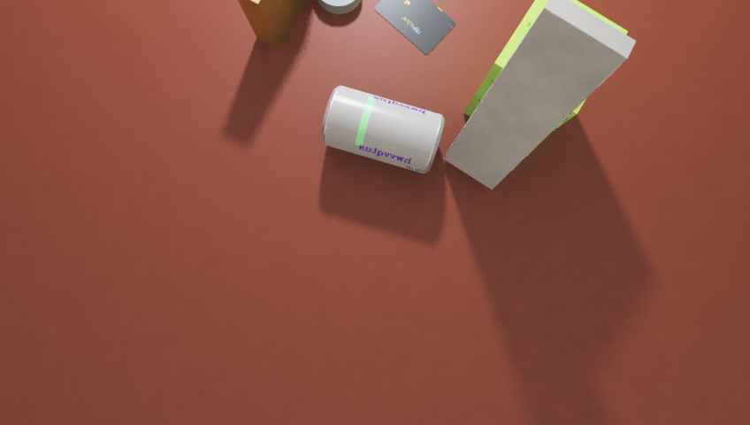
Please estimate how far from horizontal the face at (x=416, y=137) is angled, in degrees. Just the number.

12

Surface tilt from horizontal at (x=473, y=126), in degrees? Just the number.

73

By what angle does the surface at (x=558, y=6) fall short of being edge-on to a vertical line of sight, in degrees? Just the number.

73

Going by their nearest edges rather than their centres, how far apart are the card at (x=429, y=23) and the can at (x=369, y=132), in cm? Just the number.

8.4

